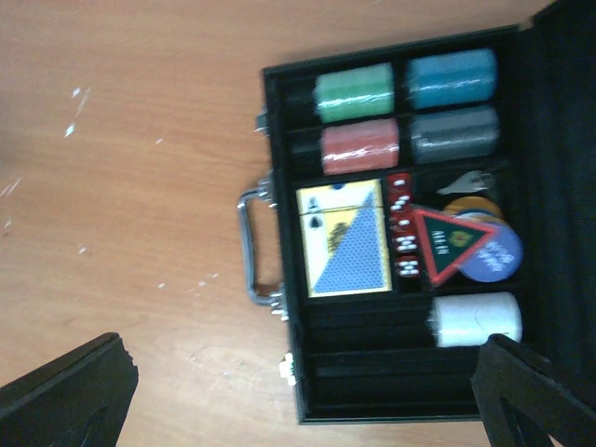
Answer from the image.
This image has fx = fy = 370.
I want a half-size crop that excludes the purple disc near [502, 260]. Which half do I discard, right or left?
right

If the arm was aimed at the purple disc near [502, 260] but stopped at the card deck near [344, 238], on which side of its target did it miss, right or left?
left

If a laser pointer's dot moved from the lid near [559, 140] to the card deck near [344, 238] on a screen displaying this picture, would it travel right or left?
left

